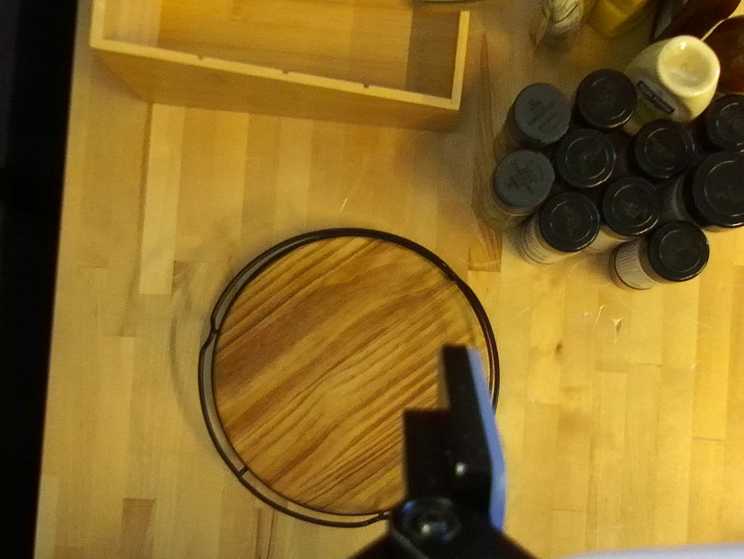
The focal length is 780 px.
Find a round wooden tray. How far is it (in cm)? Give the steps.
Location: (342, 309)
Opposite edges: (237, 475), (437, 257)
Size in the image = √((437 - 237)² + (475 - 257)²) = 296 px
Real size ≈ 24.5 cm
Distance from the camera = focal length · real size / size in the image = 780 · 24.5 / 296 = 64.6 cm
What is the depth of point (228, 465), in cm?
64.3
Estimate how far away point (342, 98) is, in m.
0.611
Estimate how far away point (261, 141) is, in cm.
67.9
